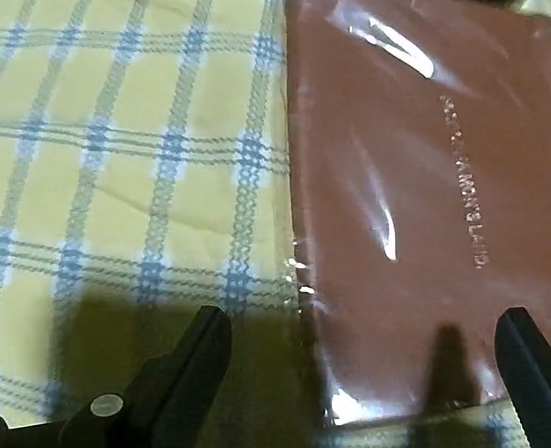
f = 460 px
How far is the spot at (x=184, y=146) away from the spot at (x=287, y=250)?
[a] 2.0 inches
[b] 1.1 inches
[a] 2.0 inches
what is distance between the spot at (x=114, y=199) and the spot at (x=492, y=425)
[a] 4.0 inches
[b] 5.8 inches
[b] 5.8 inches
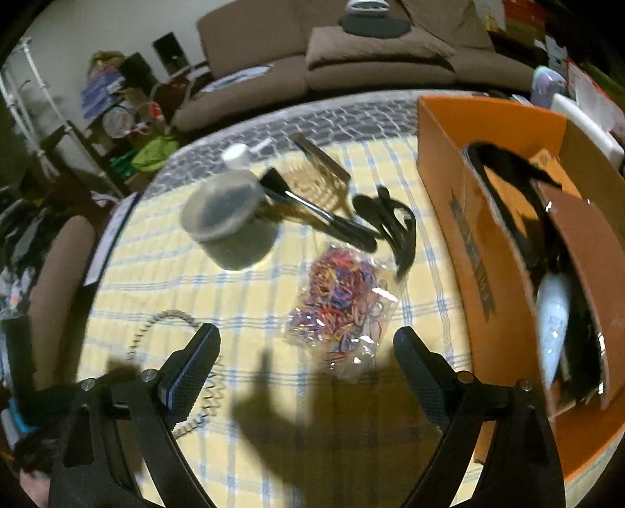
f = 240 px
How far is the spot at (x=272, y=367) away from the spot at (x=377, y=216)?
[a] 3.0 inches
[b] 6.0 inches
[b] 6.0 inches
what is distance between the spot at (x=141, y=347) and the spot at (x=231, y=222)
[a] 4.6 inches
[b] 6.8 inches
[b] 6.8 inches
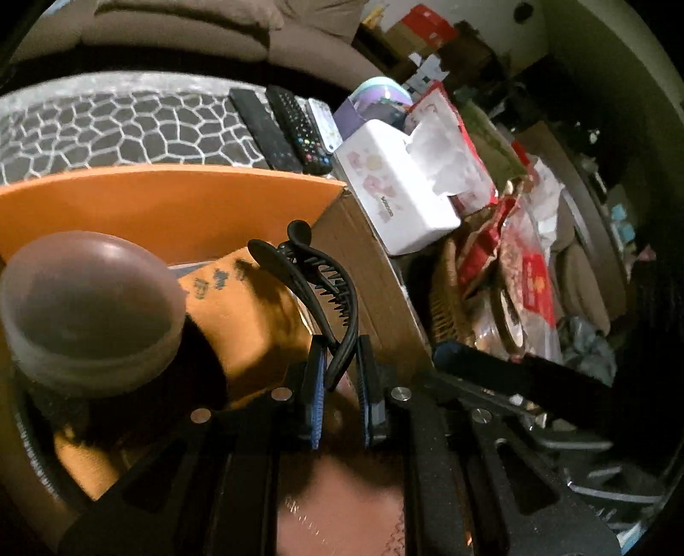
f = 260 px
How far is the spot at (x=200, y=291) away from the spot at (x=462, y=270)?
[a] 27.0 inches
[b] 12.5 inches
[b] 12.5 inches
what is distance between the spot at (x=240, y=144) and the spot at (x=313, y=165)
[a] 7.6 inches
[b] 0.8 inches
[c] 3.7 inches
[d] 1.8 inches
[c] 3.7 inches
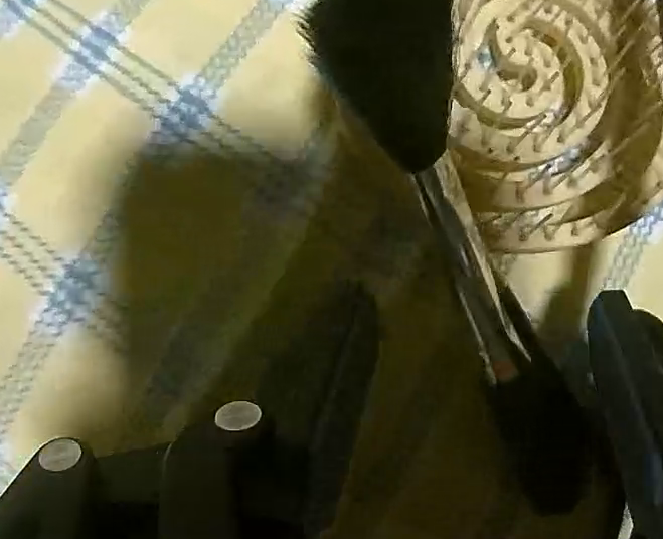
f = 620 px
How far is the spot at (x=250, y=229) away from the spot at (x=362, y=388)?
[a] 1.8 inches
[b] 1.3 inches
[a] 1.8 inches
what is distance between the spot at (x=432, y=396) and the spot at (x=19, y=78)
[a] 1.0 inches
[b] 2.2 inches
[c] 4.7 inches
[c] 4.7 inches
